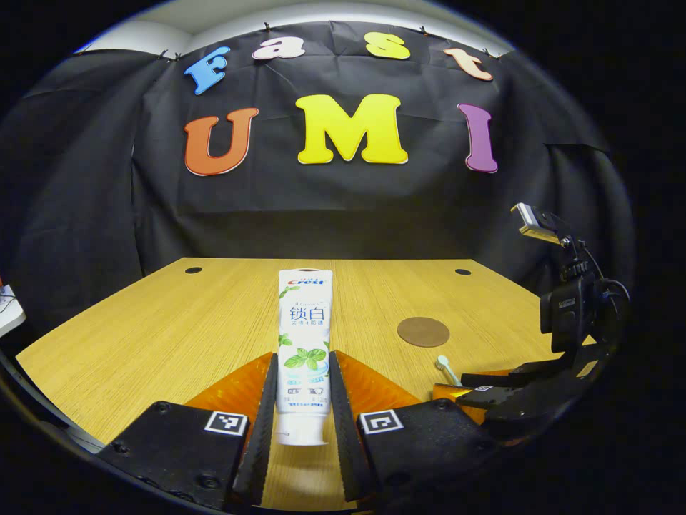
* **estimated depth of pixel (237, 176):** 65 cm
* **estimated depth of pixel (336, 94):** 58 cm
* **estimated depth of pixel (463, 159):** 63 cm
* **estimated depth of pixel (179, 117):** 55 cm
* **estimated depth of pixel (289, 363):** 12 cm
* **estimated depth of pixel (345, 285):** 53 cm
